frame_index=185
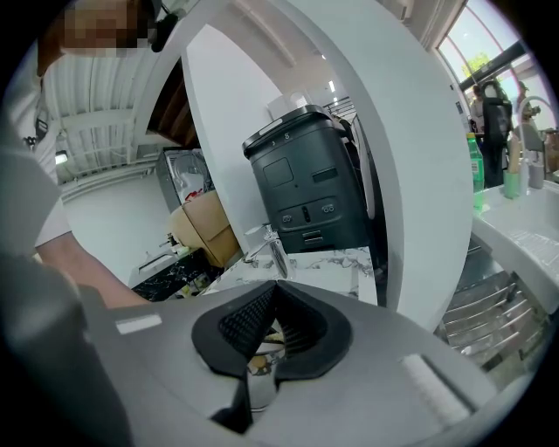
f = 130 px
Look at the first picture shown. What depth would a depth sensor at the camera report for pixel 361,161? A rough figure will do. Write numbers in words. thirty-four inches
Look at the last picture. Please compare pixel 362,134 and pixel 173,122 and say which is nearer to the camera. pixel 362,134
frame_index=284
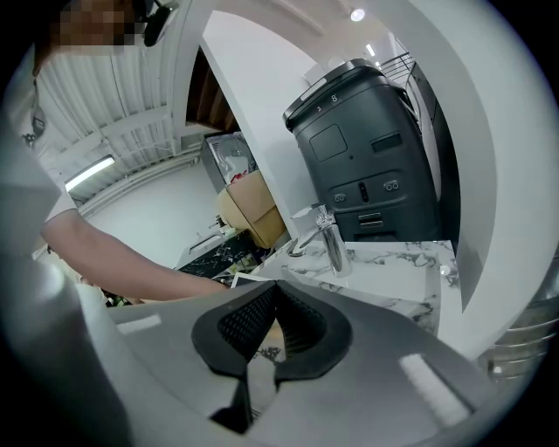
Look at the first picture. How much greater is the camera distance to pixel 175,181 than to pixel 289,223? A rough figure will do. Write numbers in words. twenty-two inches
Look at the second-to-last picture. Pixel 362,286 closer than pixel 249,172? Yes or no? yes
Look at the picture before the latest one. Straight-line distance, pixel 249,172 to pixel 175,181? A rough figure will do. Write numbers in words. forty inches
